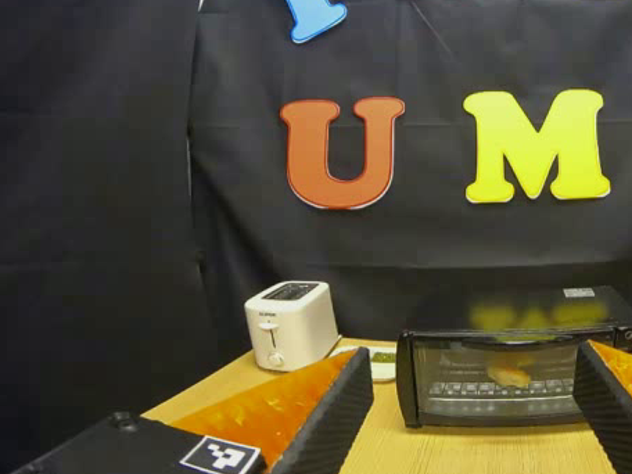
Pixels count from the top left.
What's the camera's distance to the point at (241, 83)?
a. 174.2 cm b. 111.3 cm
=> b.
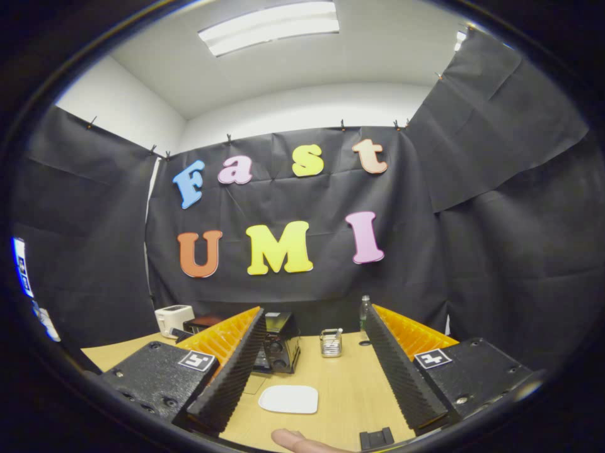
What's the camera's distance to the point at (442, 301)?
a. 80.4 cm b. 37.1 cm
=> a.
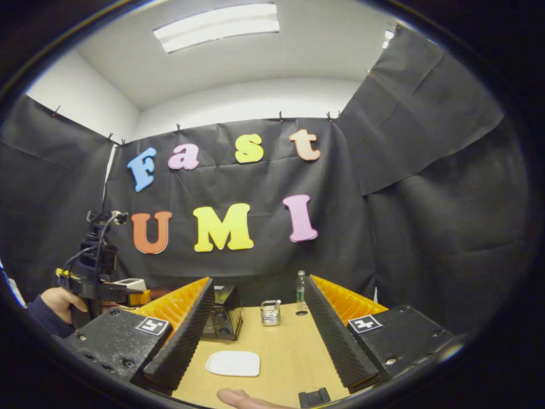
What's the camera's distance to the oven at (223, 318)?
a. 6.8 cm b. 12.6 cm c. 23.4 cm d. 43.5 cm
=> d.
